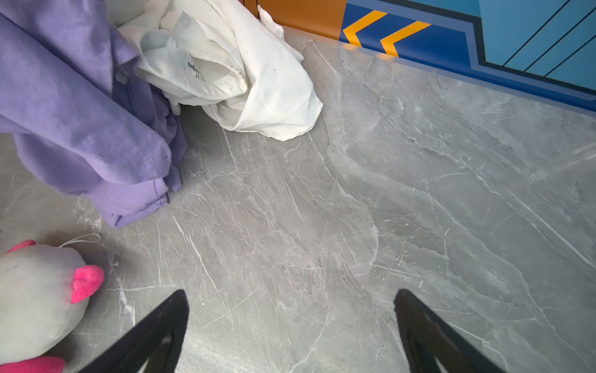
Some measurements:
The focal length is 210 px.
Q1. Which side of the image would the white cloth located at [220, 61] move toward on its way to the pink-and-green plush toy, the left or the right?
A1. left

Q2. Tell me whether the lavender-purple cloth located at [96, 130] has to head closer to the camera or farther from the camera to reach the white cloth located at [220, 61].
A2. farther

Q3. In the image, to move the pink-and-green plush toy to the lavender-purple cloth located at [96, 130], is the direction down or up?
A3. up

